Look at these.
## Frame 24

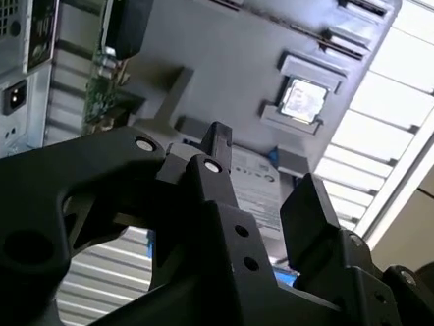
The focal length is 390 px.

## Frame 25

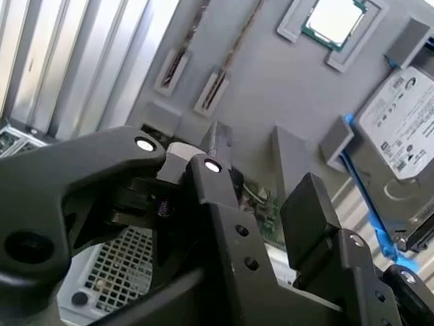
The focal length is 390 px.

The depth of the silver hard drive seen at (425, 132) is 24 cm.
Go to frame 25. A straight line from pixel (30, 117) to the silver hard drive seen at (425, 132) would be 33 cm long.
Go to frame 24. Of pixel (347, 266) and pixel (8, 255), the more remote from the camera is pixel (347, 266).
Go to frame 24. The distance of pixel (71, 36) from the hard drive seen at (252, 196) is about 21 cm.
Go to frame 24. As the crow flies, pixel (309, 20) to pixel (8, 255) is 31 cm.
